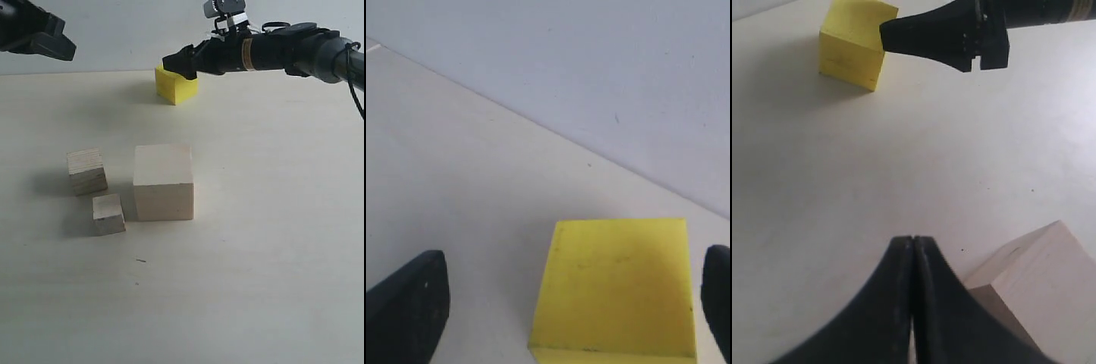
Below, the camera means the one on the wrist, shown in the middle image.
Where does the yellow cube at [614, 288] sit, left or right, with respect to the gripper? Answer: right
